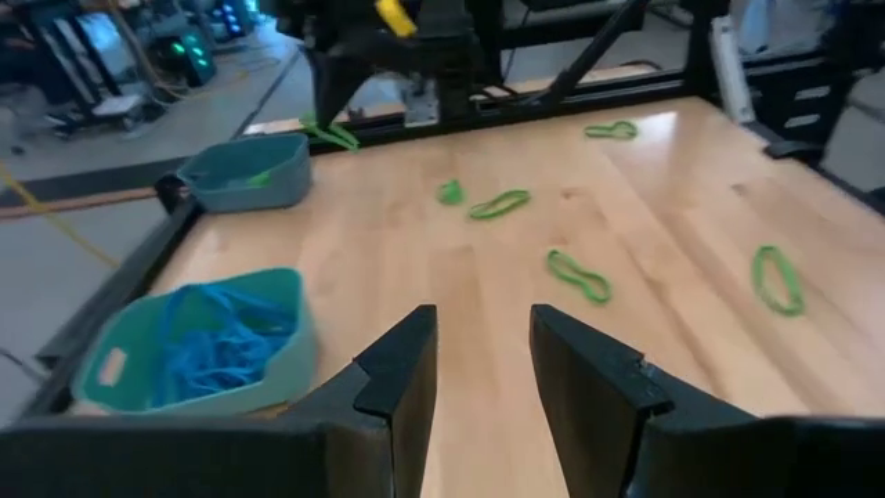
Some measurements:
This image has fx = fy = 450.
Left or right: which way must the jaws travel to line up with the corner teal basket near x=127, y=347?

Left for the corner teal basket near x=127, y=347.

would 9 centimetres of forward travel leave the gripper short of the corner teal basket near x=127, y=347
Return a boolean.

true

Up or down, going by the wrist camera, to point the end effector at the corner teal basket near x=127, y=347?

Should be down.

